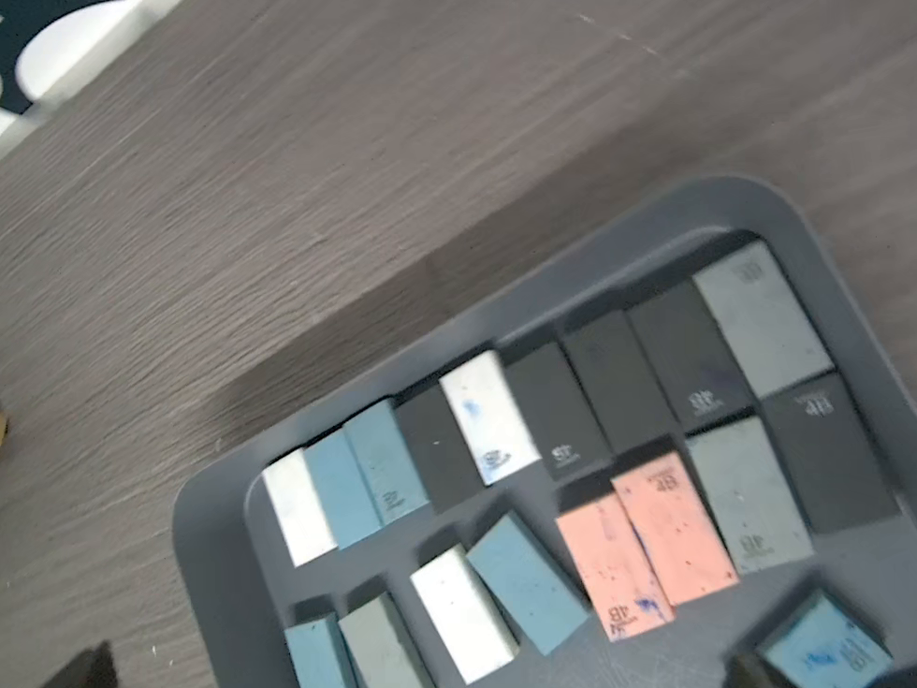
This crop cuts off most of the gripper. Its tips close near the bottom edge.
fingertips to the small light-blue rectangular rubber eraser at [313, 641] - 21.5 centimetres
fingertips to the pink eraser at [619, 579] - 15.3 centimetres
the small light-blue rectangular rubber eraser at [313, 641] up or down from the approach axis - down
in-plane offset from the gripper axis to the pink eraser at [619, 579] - 6.6 centimetres right; 9.2 centimetres down
